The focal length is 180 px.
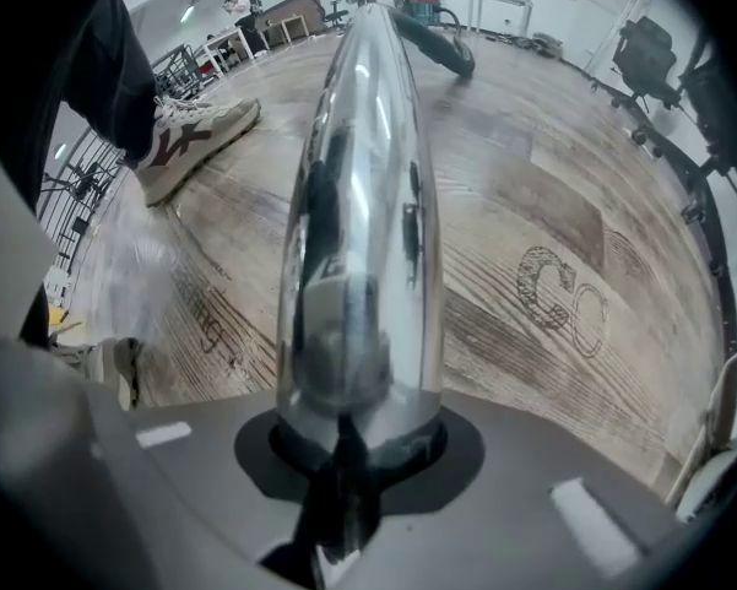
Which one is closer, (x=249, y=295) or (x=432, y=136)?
(x=249, y=295)

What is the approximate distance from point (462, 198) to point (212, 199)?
0.29 metres

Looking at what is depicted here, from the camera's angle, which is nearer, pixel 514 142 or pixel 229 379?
pixel 229 379

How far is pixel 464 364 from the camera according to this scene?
11.0 centimetres

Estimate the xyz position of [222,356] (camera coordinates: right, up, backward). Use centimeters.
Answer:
(-11.7, -5.0, -12.3)

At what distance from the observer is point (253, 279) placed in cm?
14.0

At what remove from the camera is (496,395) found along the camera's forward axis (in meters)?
0.10

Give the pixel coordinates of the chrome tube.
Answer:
[359, 211]

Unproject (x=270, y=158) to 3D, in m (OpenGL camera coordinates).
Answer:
(-0.126, 0.174, -0.189)

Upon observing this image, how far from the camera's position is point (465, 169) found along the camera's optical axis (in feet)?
0.49

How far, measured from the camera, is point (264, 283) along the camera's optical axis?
0.14 meters

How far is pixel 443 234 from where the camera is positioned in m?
0.14

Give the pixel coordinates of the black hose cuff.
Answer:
(445, 47)

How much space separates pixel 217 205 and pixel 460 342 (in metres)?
0.29

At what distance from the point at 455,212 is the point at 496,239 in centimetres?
3.9

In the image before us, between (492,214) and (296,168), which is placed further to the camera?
(296,168)

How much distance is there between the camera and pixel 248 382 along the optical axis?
0.382 feet

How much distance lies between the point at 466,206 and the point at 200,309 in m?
0.26

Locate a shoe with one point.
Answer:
[200, 126]

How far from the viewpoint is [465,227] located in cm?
13.4
